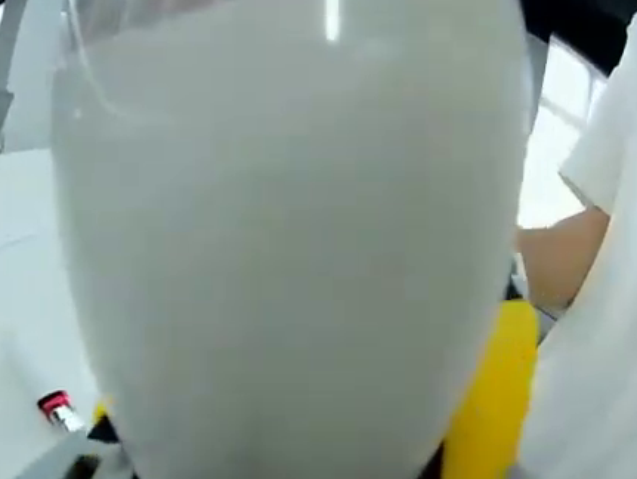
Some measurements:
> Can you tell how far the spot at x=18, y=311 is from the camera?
26.4 centimetres
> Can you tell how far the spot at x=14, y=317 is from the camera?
25.2 centimetres
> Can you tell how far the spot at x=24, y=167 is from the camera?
60.7 centimetres
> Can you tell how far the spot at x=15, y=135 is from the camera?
159.1 centimetres
